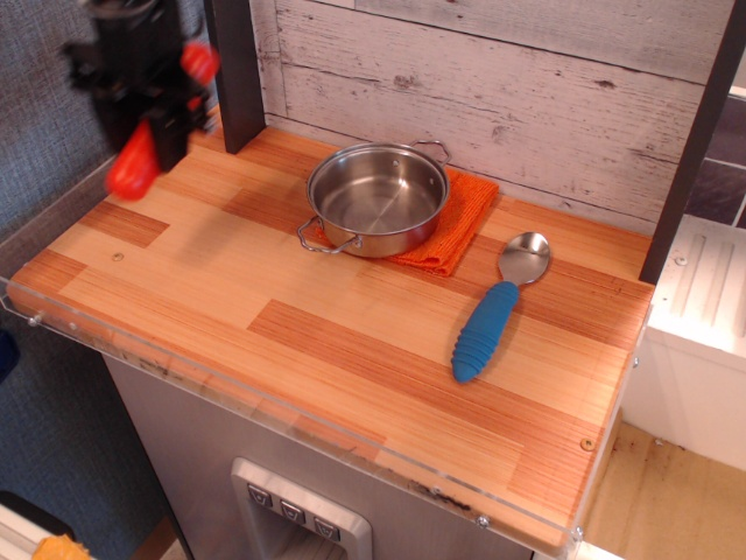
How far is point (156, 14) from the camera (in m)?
0.399
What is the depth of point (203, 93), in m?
0.406
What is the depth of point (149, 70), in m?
0.411
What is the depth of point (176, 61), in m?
0.426
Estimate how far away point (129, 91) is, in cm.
43.3
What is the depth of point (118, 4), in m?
0.378
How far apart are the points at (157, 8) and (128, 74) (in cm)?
4.1
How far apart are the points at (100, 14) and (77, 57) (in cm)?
5.9
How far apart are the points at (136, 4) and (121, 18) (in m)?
0.011
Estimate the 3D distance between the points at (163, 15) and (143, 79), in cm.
3.8
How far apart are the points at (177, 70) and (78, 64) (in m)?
0.068
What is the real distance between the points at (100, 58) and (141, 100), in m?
0.033
